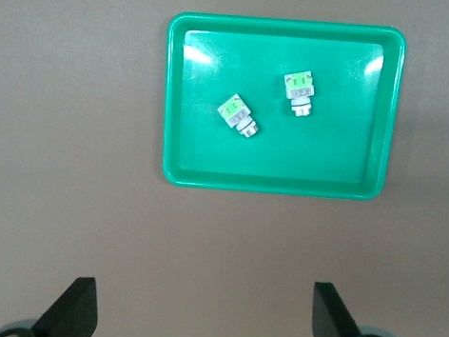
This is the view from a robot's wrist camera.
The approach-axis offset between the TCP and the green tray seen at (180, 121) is 41.7 cm.
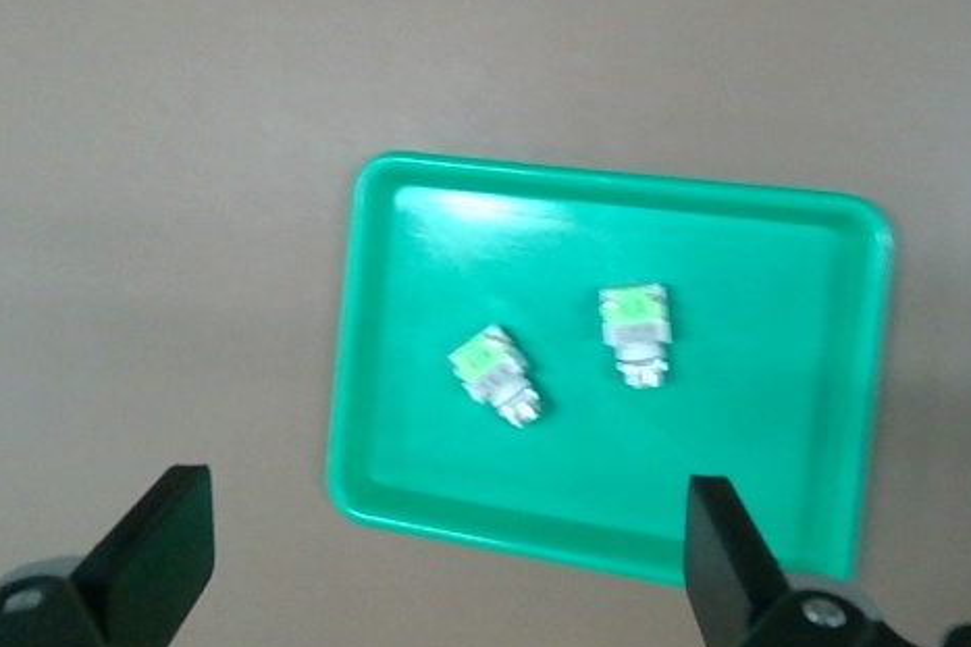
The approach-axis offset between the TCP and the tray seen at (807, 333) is 34.0 cm.
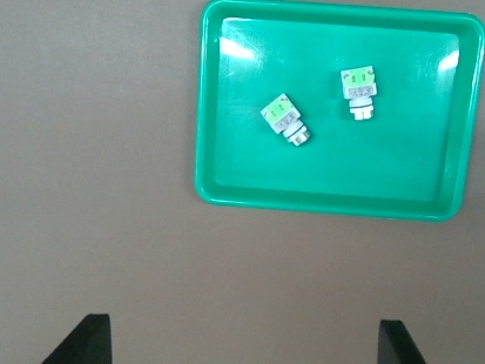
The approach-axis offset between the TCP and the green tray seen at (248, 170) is 43.7 cm.
